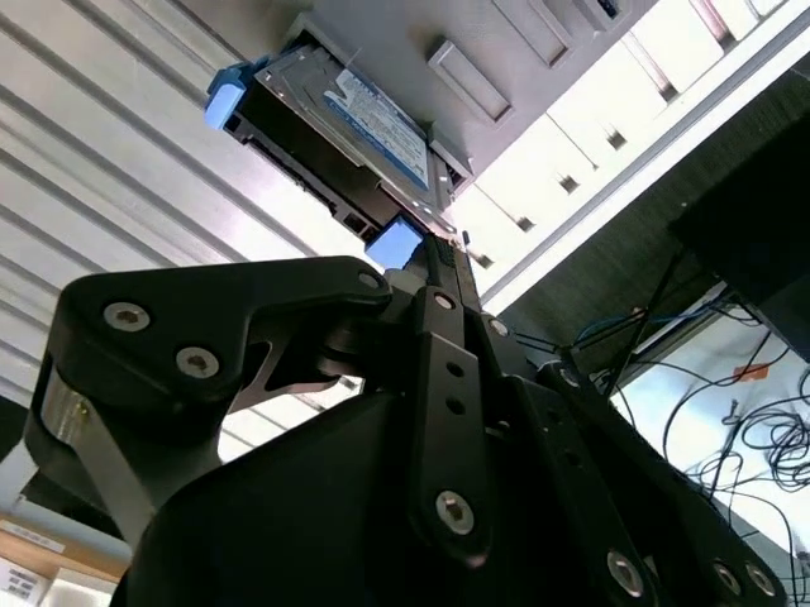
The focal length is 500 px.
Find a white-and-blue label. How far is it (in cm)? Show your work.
Location: (363, 108)
Opposite edges: (336, 83), (426, 163)
Size in pixels = √((426 − 336)² + (163 − 83)²) = 120 px
True size ≈ 5.6 cm
Depth = focal length × true size / size in pixels = 500 × 5.6 / 120 = 23.3 cm
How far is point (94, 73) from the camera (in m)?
0.305
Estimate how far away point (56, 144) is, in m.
0.327
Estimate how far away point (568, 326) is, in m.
1.399
